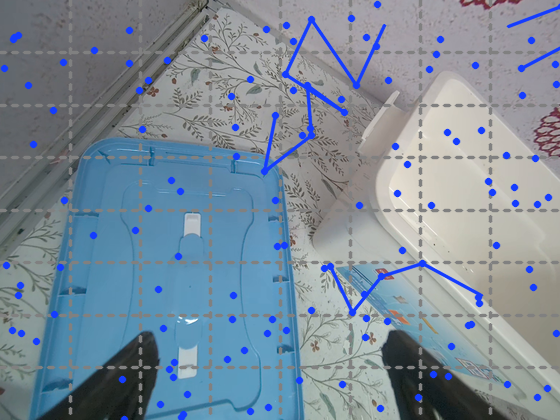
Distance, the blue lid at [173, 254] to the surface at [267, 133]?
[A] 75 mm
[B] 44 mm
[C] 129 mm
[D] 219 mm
D
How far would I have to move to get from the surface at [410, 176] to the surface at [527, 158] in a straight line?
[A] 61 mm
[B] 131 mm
B
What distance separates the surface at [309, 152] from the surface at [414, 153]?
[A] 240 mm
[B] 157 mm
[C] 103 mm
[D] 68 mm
B
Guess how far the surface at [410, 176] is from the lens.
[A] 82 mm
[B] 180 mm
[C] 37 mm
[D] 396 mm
D
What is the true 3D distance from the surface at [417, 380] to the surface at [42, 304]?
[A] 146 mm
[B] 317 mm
B
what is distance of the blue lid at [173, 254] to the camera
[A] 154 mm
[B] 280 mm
B
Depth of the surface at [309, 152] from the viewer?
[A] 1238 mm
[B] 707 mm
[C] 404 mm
C
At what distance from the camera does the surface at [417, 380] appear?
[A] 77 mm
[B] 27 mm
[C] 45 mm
A
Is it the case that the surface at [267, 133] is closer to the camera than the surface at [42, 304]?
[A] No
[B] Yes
A
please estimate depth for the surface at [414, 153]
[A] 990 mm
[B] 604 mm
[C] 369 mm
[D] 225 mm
C
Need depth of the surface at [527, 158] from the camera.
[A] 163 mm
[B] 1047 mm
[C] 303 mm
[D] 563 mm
C
